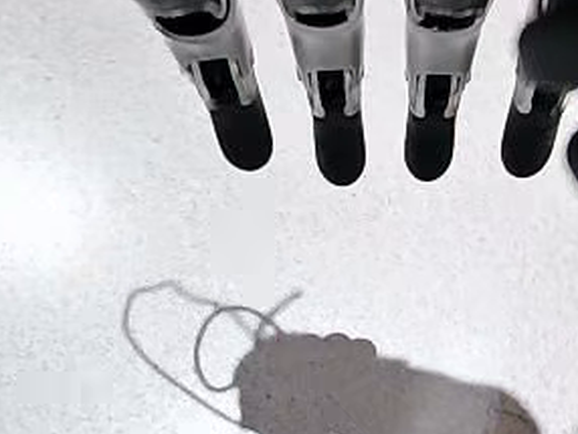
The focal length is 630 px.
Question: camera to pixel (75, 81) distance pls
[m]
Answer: It's about 0.613m away.

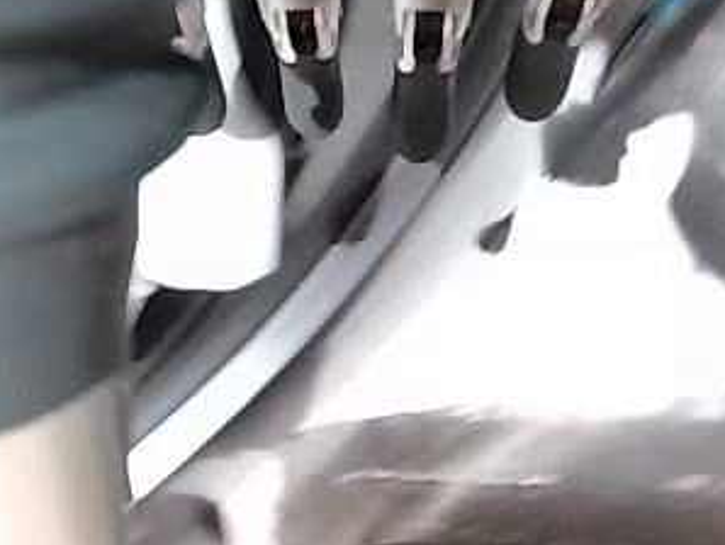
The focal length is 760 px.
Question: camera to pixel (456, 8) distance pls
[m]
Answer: It's about 0.148m away.

